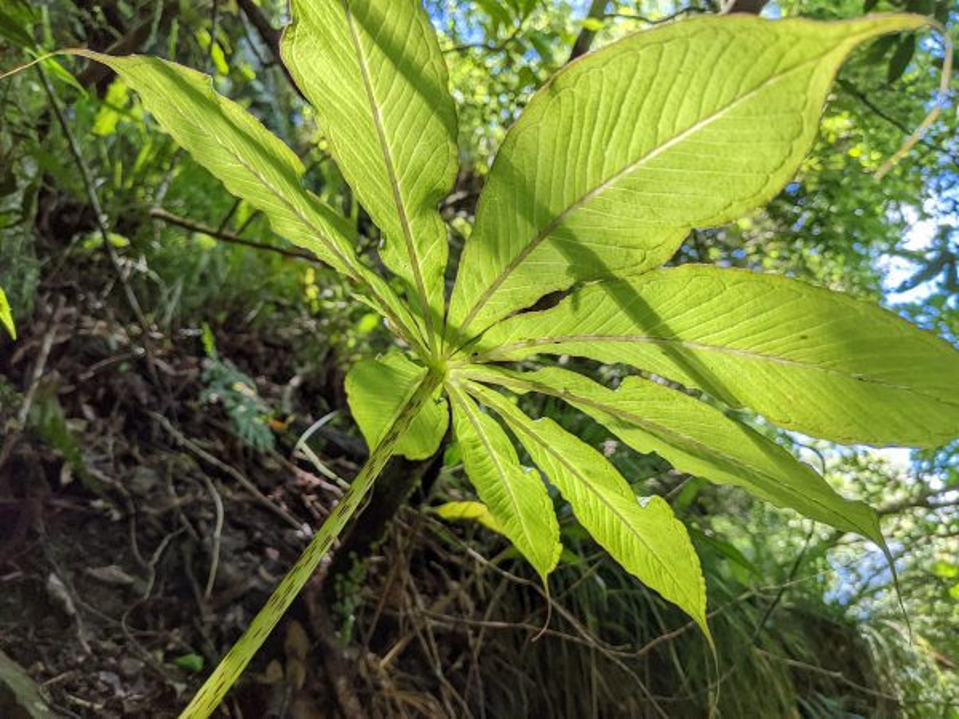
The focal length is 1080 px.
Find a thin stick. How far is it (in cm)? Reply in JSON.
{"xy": [104, 229], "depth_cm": 129.5}
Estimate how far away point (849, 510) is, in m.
0.646
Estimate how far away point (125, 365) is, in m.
1.377
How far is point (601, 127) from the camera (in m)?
0.577
